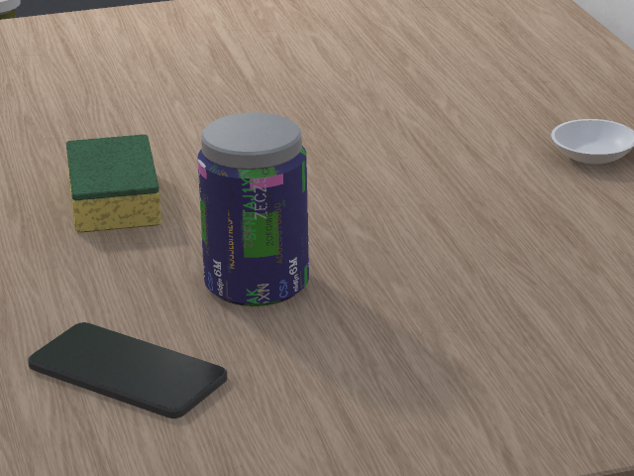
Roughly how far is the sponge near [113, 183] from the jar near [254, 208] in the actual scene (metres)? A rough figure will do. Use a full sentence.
The segment joining the sponge near [113, 183] and the jar near [254, 208] has a length of 0.2 meters.
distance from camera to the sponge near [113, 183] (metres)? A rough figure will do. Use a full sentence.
The sponge near [113, 183] lies at roughly 1.5 meters from the camera.
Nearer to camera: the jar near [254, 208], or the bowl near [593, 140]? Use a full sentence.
Of the jar near [254, 208] and the bowl near [593, 140], the shallower in depth is the jar.
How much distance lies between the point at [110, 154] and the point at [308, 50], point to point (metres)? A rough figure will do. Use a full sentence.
The estimated distance from the point at [308, 50] to the point at [110, 154] is 0.4 meters.
